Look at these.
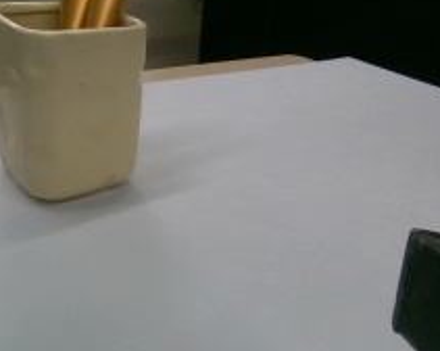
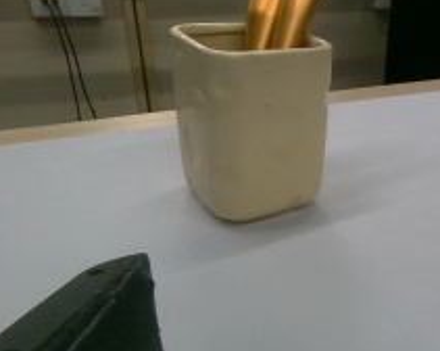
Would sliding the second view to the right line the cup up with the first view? No.
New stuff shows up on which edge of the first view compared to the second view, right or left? Right.
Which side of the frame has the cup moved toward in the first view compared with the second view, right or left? Left.
